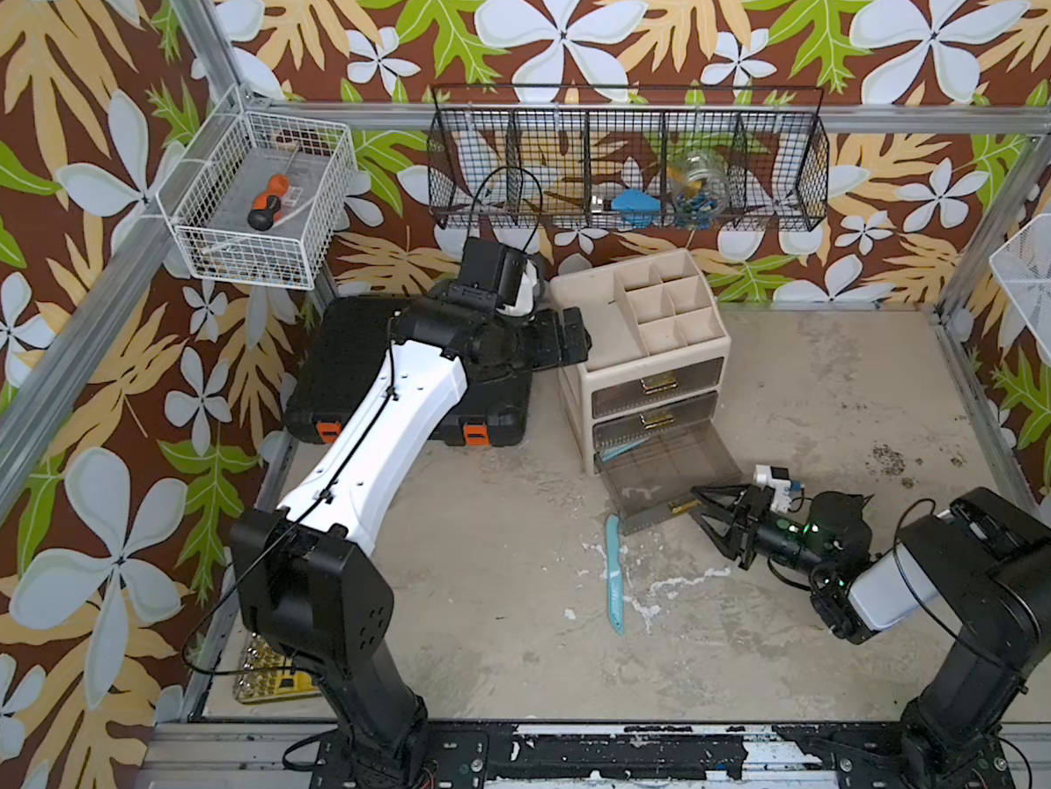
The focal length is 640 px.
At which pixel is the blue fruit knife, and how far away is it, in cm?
(614, 552), 92.0 cm
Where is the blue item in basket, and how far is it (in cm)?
(635, 205), 96.9 cm
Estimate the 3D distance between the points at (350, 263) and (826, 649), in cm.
100.7
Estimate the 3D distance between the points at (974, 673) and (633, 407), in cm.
47.5
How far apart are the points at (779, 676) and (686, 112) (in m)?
0.779
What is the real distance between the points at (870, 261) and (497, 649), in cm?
91.4
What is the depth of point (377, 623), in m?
0.496
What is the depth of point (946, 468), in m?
1.033
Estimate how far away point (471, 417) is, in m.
0.984
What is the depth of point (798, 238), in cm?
115.4
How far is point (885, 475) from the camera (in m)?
1.013
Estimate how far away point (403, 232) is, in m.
1.145
